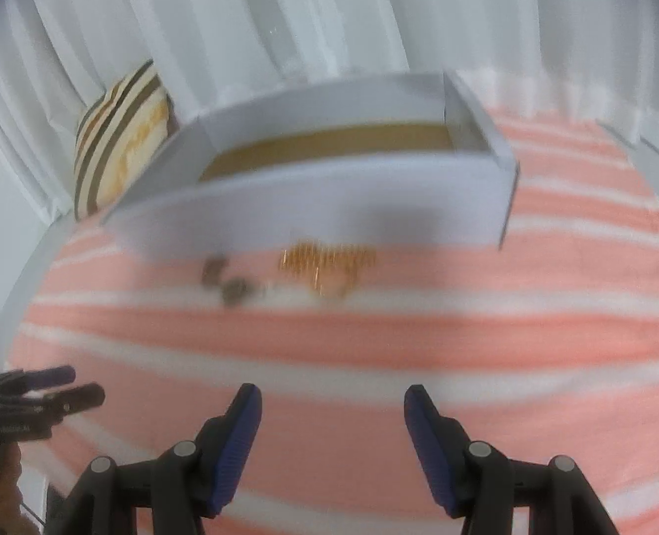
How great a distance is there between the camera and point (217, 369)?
25.7 centimetres

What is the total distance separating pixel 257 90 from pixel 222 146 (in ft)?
0.459

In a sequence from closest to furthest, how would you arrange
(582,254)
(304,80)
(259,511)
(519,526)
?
(519,526) < (259,511) < (582,254) < (304,80)

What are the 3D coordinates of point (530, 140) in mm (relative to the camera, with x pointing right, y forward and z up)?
(326, 391, 222)

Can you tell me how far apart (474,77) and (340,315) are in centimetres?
49.9

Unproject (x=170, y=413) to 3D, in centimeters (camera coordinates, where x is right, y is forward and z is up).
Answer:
(-15.4, 23.7, -13.3)

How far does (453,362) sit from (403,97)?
1.401ft

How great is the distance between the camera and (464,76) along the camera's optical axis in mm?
434

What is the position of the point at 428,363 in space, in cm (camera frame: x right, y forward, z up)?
(7.7, 21.8, -7.3)

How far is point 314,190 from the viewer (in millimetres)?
261

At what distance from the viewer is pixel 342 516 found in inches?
6.16

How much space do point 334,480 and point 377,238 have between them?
0.718 feet

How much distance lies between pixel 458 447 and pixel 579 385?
193mm

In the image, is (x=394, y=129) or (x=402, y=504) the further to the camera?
(x=394, y=129)

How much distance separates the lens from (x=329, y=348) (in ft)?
0.811

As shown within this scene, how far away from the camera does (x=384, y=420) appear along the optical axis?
0.649ft

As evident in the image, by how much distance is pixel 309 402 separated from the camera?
220 mm

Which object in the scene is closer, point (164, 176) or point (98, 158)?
point (164, 176)

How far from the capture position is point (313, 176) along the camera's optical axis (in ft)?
0.816

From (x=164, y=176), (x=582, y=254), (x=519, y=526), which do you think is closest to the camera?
(x=519, y=526)

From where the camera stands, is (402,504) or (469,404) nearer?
(402,504)

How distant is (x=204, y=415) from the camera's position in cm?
22.9

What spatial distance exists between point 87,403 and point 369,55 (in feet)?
1.969
